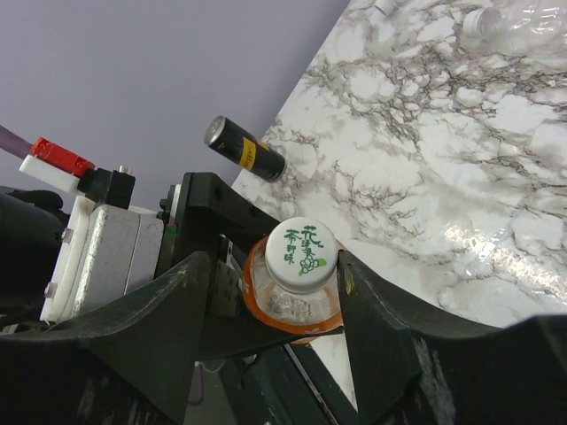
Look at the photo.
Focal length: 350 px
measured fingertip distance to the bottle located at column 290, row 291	0.6 in.
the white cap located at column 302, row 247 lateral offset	0.5 in to the right.
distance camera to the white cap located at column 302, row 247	5.6 in.
